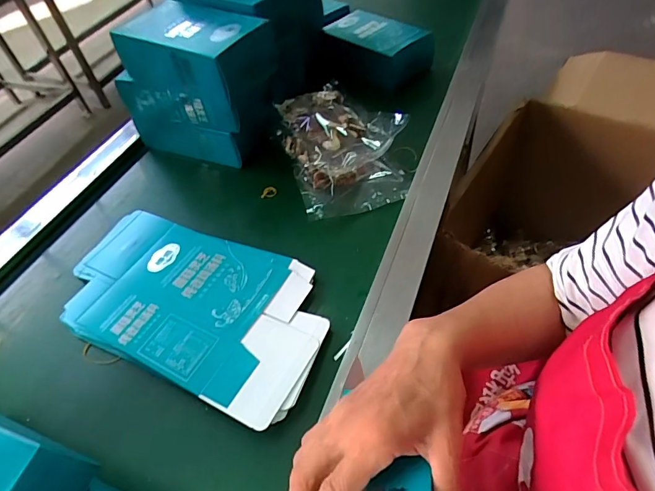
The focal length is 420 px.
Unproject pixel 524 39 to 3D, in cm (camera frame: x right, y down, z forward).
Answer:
(57.3, -60.0, 121.5)

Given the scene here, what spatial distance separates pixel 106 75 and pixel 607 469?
2527mm

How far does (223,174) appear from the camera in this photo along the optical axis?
0.780 meters

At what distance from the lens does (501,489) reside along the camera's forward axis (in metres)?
0.372

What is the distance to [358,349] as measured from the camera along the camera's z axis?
0.500 meters

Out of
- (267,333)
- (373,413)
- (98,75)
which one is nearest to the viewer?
(373,413)

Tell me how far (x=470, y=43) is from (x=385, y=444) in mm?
858

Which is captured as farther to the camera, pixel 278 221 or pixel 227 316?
pixel 278 221

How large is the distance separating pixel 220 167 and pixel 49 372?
16.74 inches

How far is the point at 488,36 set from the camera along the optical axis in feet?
2.928

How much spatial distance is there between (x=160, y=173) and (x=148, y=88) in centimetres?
15.6

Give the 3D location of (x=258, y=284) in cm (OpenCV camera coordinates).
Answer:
(-9.5, 5.4, 57.8)

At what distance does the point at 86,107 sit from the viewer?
6.190 feet

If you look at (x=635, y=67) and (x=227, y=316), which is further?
(x=635, y=67)

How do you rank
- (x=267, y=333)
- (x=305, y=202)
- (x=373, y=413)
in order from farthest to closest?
(x=305, y=202) > (x=267, y=333) > (x=373, y=413)

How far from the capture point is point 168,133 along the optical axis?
758 mm

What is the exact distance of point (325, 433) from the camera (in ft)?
0.911

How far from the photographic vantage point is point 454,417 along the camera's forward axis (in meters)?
0.265

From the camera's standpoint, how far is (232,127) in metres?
0.695

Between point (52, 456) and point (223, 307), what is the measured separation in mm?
257

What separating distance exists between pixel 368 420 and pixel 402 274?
31.9 centimetres

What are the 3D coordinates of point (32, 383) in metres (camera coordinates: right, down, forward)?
(-0.379, 0.177, 0.538)

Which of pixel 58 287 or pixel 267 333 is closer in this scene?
pixel 267 333
